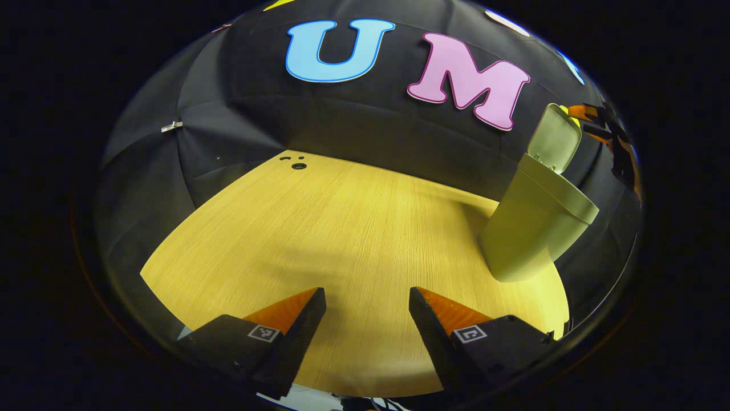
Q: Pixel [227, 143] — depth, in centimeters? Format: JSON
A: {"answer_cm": 52.5}
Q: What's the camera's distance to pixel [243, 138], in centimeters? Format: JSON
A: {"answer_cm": 55.4}
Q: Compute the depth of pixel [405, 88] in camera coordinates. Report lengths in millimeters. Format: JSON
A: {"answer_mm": 404}
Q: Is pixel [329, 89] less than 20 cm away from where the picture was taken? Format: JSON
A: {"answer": false}
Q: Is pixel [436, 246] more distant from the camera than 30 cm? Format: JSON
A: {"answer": true}
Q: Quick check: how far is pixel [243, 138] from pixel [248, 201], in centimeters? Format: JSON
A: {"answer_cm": 37.5}
